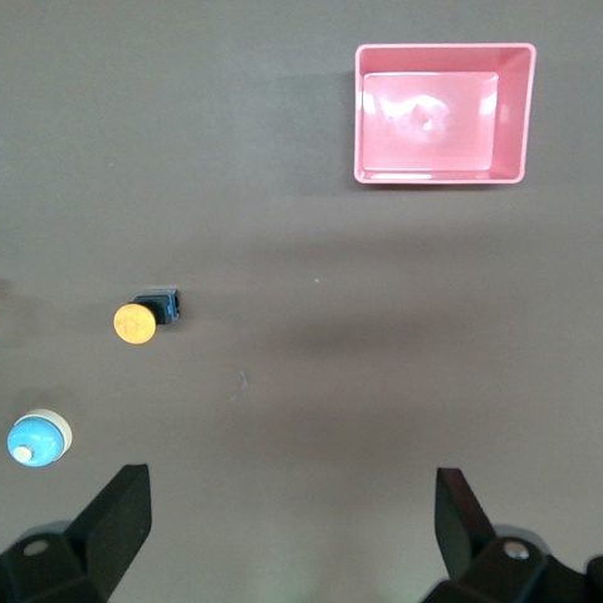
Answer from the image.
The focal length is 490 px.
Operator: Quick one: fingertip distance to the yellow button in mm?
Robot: 334
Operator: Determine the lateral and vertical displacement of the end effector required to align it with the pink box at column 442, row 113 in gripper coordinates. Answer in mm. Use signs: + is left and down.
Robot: -122, -205
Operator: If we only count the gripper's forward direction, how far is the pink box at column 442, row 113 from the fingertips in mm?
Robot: 325
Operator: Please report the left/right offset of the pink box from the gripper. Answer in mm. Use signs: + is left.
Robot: -122
